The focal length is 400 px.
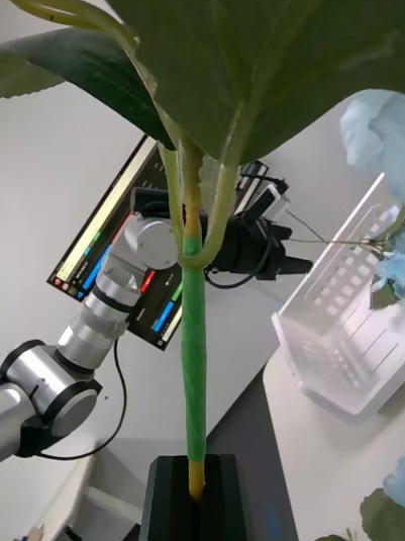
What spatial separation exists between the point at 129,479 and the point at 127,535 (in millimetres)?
627

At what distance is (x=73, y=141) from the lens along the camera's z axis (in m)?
2.12

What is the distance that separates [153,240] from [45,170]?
1.88m

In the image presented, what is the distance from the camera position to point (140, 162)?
1997 mm

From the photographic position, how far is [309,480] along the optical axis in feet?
2.15

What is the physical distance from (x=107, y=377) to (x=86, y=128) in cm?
157.5

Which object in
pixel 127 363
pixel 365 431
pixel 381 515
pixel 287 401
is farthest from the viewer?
pixel 127 363

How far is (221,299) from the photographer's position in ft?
8.13

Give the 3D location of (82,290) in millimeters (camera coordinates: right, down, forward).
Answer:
(-590, 99, 1931)

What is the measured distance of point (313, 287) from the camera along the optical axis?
787 millimetres

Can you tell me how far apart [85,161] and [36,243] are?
1.816 ft

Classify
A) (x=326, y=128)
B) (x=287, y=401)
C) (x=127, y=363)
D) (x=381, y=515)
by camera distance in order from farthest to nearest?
1. (x=127, y=363)
2. (x=326, y=128)
3. (x=287, y=401)
4. (x=381, y=515)

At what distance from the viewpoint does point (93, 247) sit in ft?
6.29

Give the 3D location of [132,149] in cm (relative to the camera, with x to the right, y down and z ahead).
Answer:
(-38.3, -66.6, 216.3)

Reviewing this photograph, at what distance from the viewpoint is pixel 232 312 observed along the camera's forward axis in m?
2.52

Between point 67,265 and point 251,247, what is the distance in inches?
59.47

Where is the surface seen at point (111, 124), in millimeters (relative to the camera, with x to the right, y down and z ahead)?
(-490, -786, 2119)

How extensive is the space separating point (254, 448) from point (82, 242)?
5.042 feet

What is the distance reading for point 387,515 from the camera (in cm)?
47.5

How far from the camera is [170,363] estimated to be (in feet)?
8.70

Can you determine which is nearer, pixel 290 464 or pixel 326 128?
pixel 290 464

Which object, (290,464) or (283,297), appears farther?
(283,297)

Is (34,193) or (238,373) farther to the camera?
(238,373)
